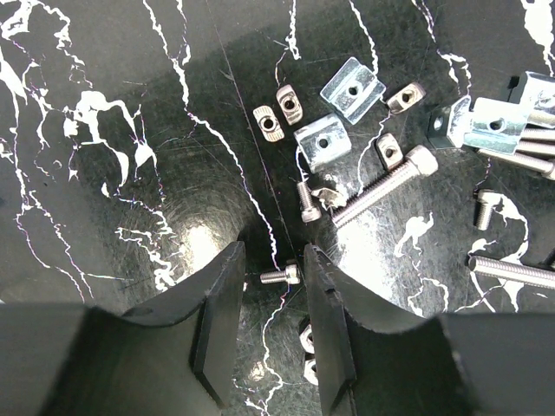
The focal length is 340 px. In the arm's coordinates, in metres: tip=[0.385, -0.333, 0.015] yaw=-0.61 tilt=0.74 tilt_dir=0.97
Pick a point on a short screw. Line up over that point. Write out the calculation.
Short screw: pixel (310, 212)
Spot straight below the gripper: (274, 252)
Error right in the image ≈ 0.016 m
Error up in the image ≈ 0.019 m
Image right, in the arm's axes = (cos(yaw), sin(yaw)) = (cos(-0.61), sin(-0.61)) = (0.820, -0.573)
Image up, in the arm's axes = (-sin(yaw), cos(yaw)) = (0.573, 0.820)
Move = error right × image right + error up × image up = 0.016 × (0.820, -0.573) + 0.019 × (0.573, 0.820) = (0.024, 0.006) m
Goal = tip + move = (0.385, -0.333) + (0.024, 0.006) = (0.409, -0.327) m
Distance to move = √(0.024² + 0.006²) = 0.025 m
Lined up already (within 0.02 m)? 0.025 ≥ 0.02, so no
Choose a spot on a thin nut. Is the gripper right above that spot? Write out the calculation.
Thin nut: pixel (266, 120)
Spot straight below the gripper: (274, 252)
Error right in the image ≈ -0.003 m
Error up in the image ≈ 0.059 m
Image right, in the arm's axes = (cos(yaw), sin(yaw)) = (cos(-0.61), sin(-0.61)) = (0.820, -0.573)
Image up, in the arm's axes = (-sin(yaw), cos(yaw)) = (0.573, 0.820)
Move = error right × image right + error up × image up = -0.003 × (0.820, -0.573) + 0.059 × (0.573, 0.820) = (0.031, 0.050) m
Goal = tip + move = (0.385, -0.333) + (0.031, 0.050) = (0.416, -0.283) m
Distance to move = √(0.031² + 0.050²) = 0.059 m
Lined up (within 0.02 m)? 0.059 ≥ 0.02, so no
